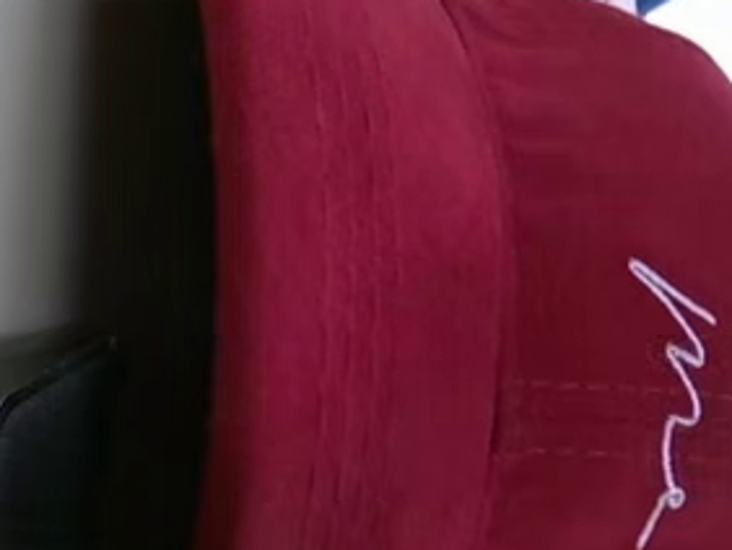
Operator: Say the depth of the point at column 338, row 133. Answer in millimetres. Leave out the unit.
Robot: 93
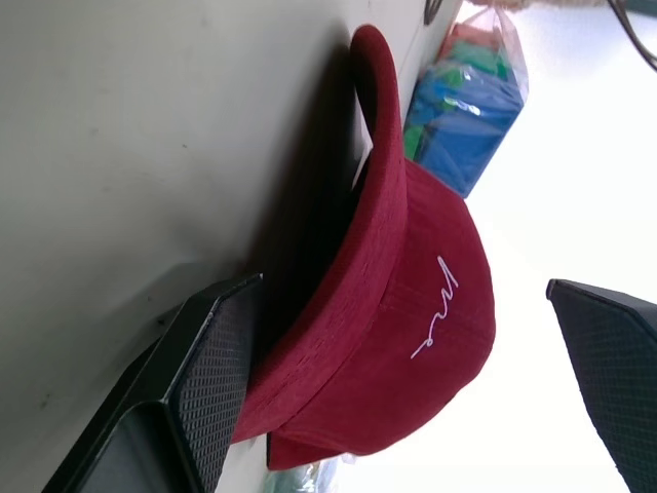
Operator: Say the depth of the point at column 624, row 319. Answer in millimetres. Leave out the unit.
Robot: 72
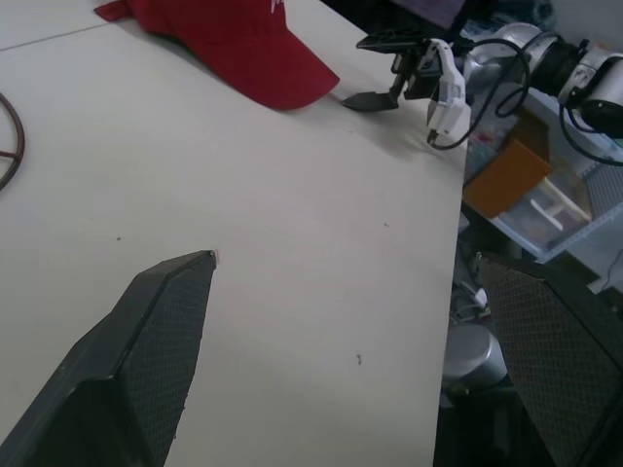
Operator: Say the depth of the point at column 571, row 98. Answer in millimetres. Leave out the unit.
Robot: 428
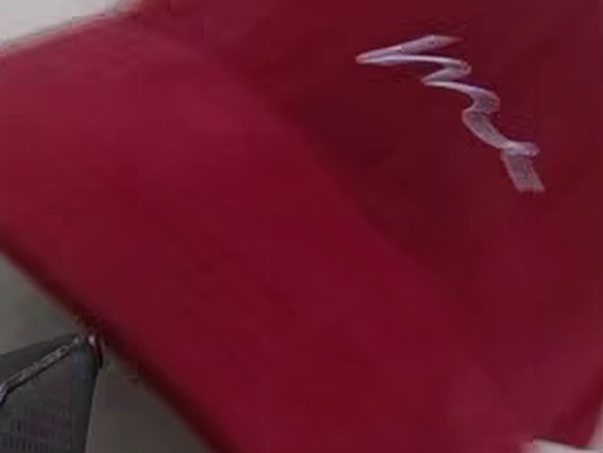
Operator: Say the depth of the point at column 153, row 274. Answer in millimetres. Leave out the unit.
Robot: 119
